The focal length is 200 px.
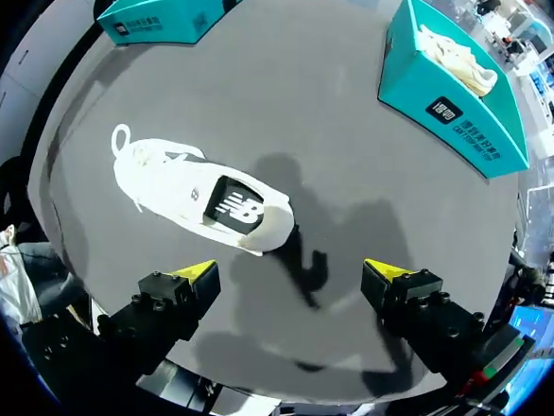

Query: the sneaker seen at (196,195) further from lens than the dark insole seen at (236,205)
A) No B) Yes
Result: A) No
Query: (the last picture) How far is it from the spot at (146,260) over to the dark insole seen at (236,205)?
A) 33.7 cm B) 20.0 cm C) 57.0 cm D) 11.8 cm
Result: B) 20.0 cm
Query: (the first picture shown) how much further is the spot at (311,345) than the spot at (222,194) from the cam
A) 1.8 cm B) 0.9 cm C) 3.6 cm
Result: C) 3.6 cm
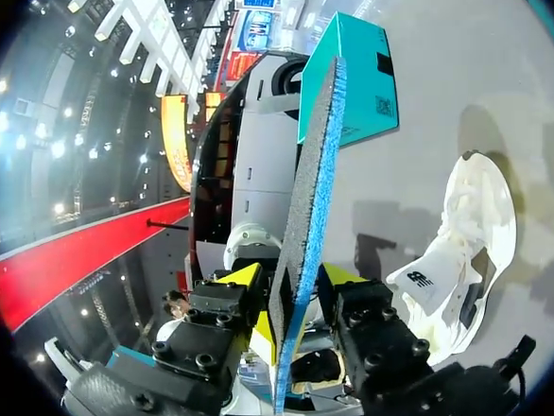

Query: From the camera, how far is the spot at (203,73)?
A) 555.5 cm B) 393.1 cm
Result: A) 555.5 cm
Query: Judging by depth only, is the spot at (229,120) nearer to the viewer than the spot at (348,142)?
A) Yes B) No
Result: B) No
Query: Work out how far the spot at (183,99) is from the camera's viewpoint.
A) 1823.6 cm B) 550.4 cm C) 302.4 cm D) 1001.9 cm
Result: B) 550.4 cm
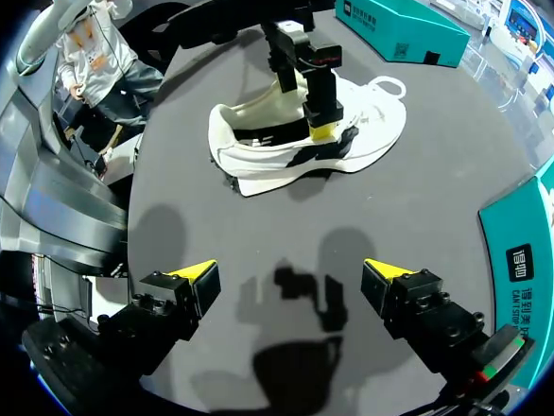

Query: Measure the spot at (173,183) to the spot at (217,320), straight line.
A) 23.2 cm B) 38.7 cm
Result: A) 23.2 cm
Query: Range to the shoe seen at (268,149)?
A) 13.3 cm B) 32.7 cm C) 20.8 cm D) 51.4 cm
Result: C) 20.8 cm
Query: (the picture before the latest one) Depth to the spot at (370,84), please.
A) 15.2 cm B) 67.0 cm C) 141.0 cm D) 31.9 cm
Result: D) 31.9 cm
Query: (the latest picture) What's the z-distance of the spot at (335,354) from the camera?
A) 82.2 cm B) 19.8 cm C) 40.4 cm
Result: B) 19.8 cm
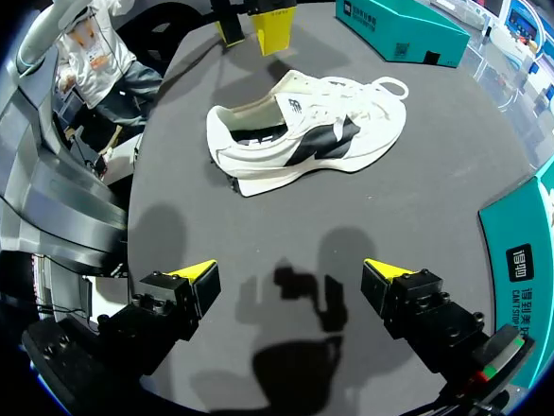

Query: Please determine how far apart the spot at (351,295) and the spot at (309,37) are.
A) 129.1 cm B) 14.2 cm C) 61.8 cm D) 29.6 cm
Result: C) 61.8 cm
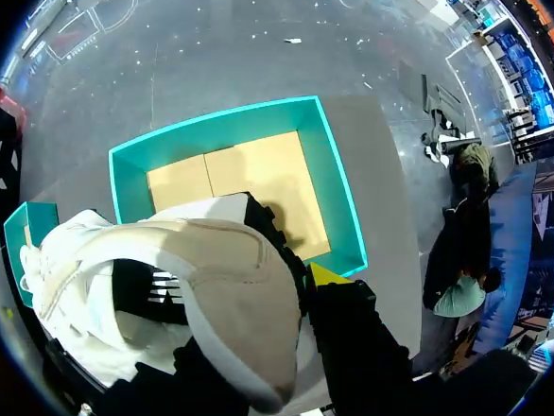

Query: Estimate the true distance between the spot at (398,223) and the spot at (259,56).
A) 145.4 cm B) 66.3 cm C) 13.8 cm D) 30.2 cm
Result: A) 145.4 cm
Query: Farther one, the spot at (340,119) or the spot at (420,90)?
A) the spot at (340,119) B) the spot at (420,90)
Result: B) the spot at (420,90)
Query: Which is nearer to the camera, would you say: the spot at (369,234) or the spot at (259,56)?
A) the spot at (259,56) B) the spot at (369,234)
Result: B) the spot at (369,234)
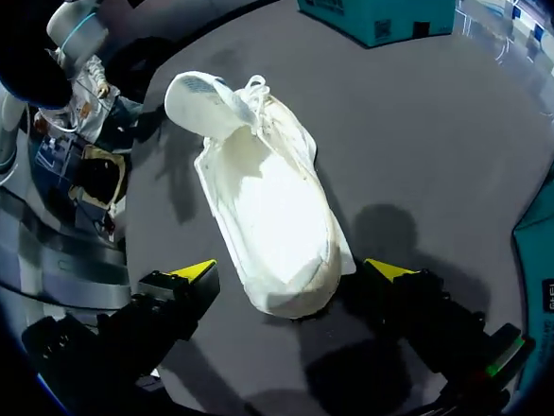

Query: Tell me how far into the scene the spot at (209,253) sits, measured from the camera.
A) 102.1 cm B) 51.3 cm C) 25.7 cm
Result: C) 25.7 cm
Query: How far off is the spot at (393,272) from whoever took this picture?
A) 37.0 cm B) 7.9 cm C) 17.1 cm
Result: B) 7.9 cm
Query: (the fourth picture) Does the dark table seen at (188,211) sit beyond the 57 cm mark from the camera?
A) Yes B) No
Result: B) No
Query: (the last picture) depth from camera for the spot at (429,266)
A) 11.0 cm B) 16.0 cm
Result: B) 16.0 cm
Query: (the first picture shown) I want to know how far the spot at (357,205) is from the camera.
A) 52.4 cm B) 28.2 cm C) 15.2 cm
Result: B) 28.2 cm
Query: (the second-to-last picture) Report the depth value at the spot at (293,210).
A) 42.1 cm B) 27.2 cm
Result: A) 42.1 cm
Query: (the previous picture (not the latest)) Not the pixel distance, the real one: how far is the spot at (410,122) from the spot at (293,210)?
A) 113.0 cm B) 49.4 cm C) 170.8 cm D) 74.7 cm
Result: C) 170.8 cm
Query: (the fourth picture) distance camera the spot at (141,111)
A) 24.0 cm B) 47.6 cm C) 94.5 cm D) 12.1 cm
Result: C) 94.5 cm
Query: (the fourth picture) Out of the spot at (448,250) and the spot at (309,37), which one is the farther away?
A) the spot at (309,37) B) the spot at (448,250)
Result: A) the spot at (309,37)
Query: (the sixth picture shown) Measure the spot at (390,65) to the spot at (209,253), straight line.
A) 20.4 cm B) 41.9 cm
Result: B) 41.9 cm
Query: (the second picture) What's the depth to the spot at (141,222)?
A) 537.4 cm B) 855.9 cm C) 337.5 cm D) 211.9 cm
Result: A) 537.4 cm
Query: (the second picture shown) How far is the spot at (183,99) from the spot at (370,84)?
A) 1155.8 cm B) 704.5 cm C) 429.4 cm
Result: B) 704.5 cm
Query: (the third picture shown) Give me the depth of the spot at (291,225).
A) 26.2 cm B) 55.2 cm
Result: A) 26.2 cm
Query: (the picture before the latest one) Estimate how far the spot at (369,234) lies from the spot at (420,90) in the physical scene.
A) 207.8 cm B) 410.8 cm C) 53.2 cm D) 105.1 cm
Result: A) 207.8 cm
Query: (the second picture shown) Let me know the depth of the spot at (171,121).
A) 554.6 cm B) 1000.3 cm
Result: A) 554.6 cm
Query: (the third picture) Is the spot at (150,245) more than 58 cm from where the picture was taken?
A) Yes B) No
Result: B) No
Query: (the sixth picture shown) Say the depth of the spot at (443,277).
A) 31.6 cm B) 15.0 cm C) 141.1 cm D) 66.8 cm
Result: B) 15.0 cm
